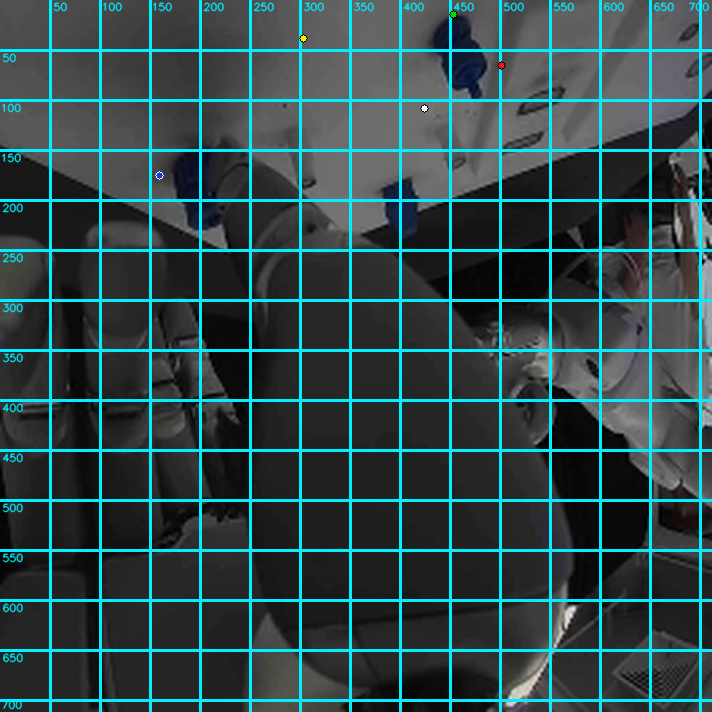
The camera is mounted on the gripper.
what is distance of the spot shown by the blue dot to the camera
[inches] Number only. 4.6
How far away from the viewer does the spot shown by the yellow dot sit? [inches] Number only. 3.4
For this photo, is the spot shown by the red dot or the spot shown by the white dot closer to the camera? spot shown by the red dot
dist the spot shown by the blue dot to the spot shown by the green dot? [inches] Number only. 4.7
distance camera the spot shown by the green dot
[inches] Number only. 3.7
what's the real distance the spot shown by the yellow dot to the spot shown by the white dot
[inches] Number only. 2.8
